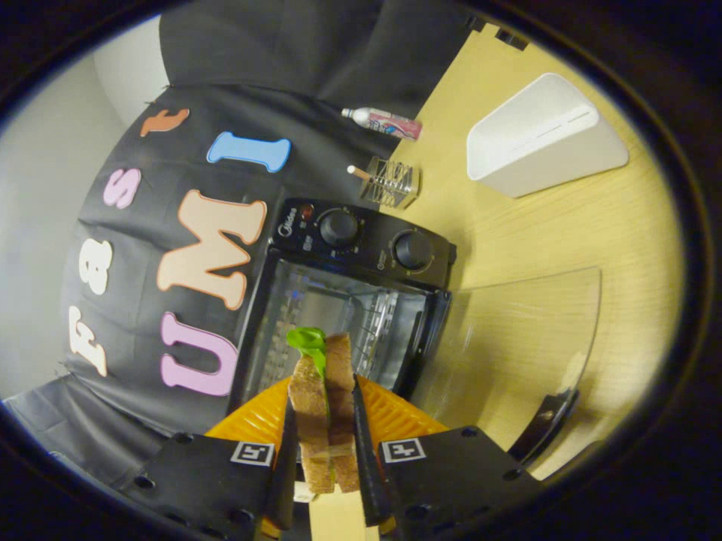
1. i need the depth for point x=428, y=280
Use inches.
Roughly 8.6 in from the viewpoint.
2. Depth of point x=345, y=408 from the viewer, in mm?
107 mm or so.
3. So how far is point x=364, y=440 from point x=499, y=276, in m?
About 0.178 m, straight-line.
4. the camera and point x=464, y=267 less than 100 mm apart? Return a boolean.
false
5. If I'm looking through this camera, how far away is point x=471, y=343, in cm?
Point x=471, y=343 sits about 19.5 cm away.
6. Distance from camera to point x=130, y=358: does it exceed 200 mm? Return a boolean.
true
